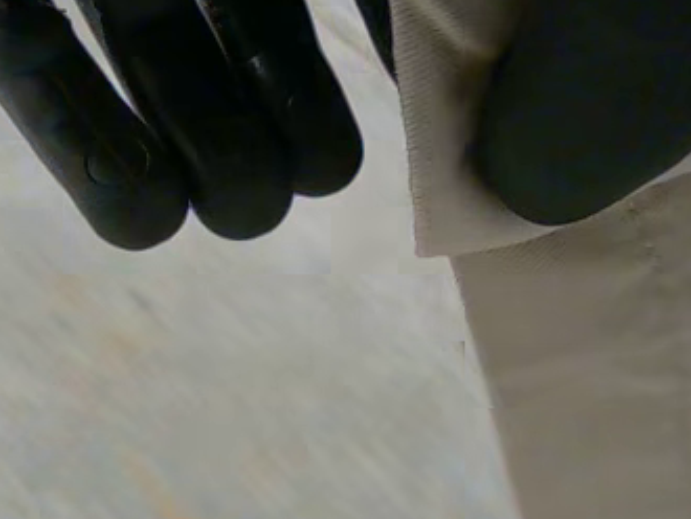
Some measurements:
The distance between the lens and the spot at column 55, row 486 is 22.9 in.
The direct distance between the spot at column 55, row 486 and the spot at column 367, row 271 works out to 10.6 in.
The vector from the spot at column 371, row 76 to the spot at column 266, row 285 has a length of 6.8 in.
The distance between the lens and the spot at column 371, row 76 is 23.9 in.
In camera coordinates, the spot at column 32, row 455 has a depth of 23.1 in.
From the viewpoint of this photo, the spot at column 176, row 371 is 22.9 in away.
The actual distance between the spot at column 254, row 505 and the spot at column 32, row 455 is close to 6.6 in.
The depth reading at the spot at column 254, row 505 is 21.9 in.
